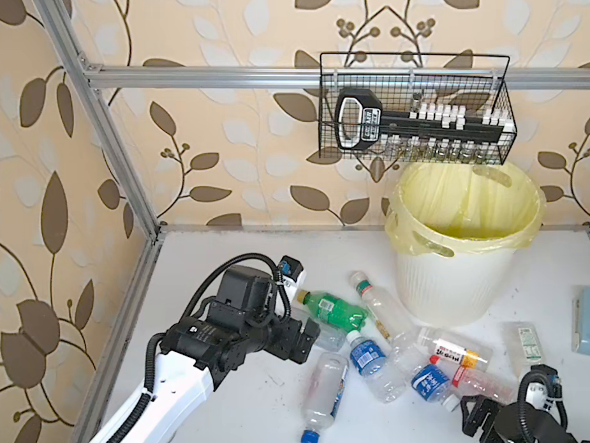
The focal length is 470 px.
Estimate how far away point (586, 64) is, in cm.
92.1
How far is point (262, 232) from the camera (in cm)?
122.2
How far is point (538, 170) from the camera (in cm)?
111.5
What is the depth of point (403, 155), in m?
0.89
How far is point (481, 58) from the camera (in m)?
0.91
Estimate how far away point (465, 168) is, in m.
0.99
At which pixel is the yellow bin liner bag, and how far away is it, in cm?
(447, 209), 106.0 cm
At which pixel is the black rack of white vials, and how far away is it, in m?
(462, 132), 0.831 m
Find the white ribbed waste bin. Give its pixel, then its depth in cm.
(453, 291), 92.9 cm
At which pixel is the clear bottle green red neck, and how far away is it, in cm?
(383, 310), 102.6 cm
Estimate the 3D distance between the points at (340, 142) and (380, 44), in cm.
20.3
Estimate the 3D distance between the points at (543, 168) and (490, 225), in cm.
22.0
